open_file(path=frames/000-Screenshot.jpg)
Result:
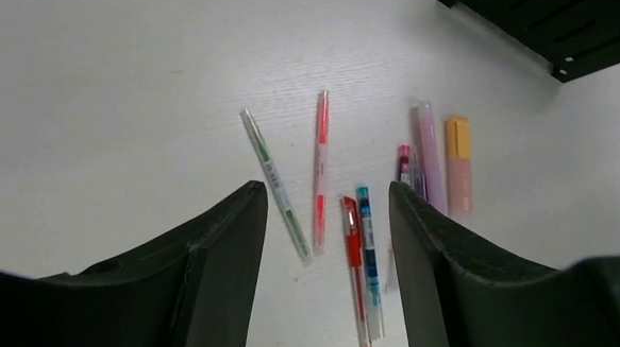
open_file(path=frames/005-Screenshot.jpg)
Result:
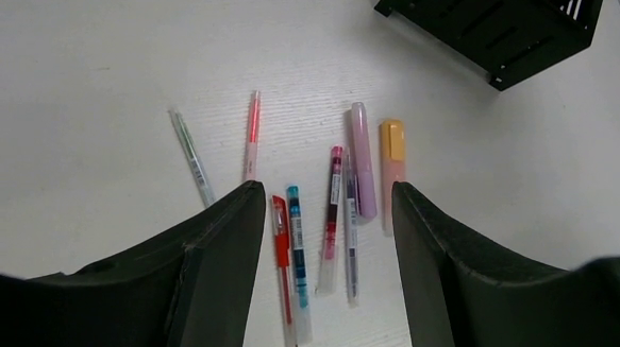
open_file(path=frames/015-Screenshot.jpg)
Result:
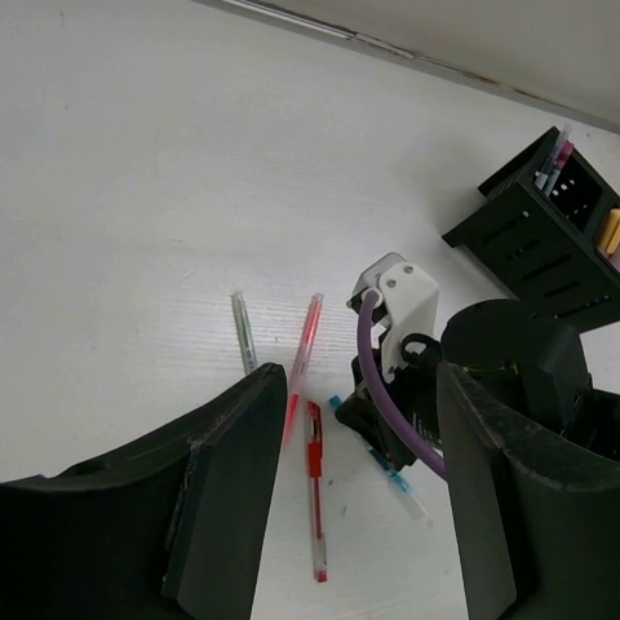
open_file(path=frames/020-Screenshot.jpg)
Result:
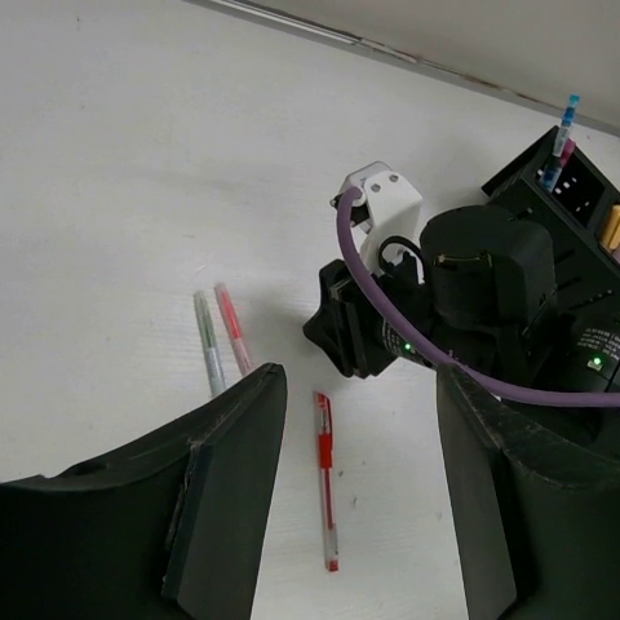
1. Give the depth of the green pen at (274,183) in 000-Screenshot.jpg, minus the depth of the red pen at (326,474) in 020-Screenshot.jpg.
-2.7 inches
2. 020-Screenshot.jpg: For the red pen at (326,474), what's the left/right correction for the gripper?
1.6 inches to the left
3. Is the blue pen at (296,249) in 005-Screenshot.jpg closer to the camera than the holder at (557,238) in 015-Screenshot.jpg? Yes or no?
Yes
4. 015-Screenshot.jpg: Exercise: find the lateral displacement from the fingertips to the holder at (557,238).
7.1 inches to the right
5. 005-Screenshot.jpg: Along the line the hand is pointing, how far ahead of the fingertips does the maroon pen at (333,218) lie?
About 4.5 inches
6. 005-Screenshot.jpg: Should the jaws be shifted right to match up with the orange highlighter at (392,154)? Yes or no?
Yes
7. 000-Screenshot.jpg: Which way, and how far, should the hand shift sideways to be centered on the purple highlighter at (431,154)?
3.7 inches to the right
